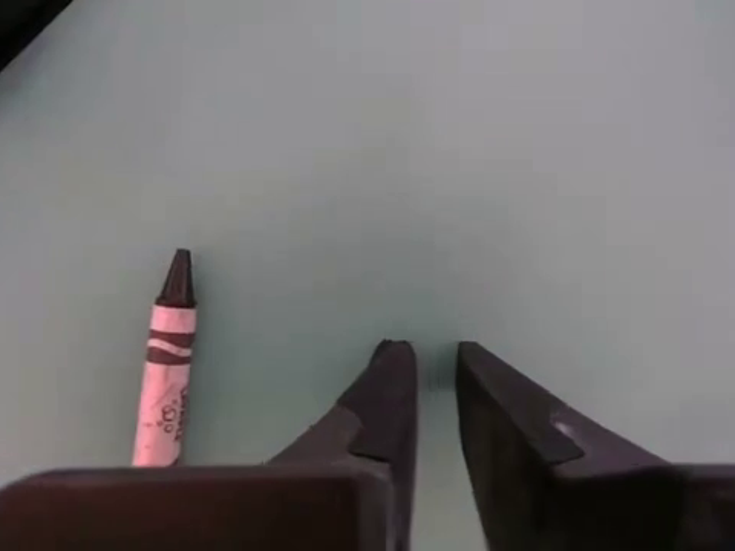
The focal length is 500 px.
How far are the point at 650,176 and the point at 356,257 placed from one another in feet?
0.233

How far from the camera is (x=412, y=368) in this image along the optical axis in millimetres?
91

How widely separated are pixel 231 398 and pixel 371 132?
65 millimetres

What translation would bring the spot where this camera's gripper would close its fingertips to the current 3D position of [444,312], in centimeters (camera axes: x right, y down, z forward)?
(0.2, -1.2, 0.2)

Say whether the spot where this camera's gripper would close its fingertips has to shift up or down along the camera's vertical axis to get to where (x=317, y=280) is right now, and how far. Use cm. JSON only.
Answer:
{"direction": "up", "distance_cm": 1.9}

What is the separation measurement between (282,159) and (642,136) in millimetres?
82

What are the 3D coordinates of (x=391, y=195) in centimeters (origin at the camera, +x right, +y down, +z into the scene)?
(0.5, -1.7, 10.8)

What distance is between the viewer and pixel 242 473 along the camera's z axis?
0.036m

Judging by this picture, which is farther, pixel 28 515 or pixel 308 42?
pixel 308 42

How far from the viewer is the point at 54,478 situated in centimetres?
3.6

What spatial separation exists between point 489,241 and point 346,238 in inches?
1.25

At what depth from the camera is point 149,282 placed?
105 millimetres

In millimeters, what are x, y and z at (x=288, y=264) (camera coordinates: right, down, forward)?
(-17, -2, 107)

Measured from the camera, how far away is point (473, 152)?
0.109 m

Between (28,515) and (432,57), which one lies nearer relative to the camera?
(28,515)

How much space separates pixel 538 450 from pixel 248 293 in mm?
68

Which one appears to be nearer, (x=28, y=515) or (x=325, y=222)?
(x=28, y=515)

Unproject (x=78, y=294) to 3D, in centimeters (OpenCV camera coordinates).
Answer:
(-5.9, 0.4, 10.4)

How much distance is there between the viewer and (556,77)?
109mm

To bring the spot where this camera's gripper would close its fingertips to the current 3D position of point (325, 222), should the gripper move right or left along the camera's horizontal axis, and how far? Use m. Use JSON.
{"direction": "left", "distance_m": 0.024}

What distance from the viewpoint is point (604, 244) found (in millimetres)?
113

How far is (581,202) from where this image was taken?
4.39 inches

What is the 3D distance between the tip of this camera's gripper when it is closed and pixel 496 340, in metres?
0.015

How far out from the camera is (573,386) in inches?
4.48
